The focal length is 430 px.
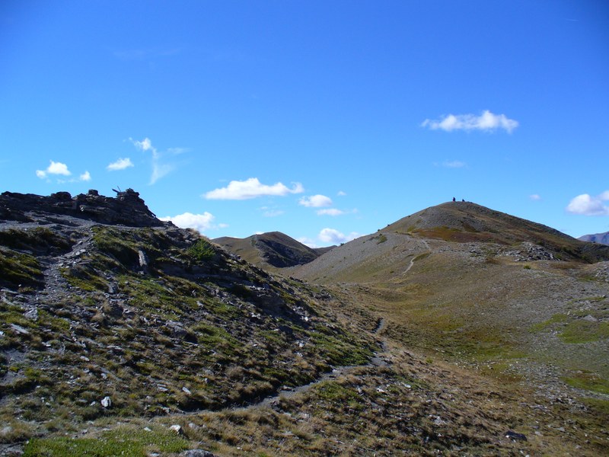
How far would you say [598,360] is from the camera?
33094 millimetres

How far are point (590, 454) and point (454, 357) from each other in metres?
17.7

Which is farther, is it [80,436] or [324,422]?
[324,422]

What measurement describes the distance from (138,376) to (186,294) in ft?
43.2

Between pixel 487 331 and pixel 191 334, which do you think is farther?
pixel 487 331

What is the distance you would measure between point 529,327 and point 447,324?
859cm

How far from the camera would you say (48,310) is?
1836 centimetres

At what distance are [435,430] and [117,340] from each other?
14710 millimetres

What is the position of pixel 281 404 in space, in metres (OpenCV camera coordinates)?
(-0.96, 7.27, 17.77)

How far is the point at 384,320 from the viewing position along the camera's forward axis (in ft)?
166

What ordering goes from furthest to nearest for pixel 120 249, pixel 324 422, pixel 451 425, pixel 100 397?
pixel 120 249, pixel 451 425, pixel 324 422, pixel 100 397

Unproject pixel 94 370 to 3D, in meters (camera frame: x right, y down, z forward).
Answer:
(-7.28, 4.93, 14.88)

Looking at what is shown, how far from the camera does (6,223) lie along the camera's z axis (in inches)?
1200

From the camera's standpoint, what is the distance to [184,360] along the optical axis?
18.3m

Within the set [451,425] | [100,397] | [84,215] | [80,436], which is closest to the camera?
[80,436]

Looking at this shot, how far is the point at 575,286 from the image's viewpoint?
49938 mm

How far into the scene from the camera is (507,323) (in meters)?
45.2

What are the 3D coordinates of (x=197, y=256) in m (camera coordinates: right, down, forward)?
(-8.99, 2.33, 36.03)

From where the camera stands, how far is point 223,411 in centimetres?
1538

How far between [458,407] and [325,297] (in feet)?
96.8

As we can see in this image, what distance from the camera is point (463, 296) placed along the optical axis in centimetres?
5719

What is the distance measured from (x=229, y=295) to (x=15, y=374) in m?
19.1

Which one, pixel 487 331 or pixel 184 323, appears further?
pixel 487 331
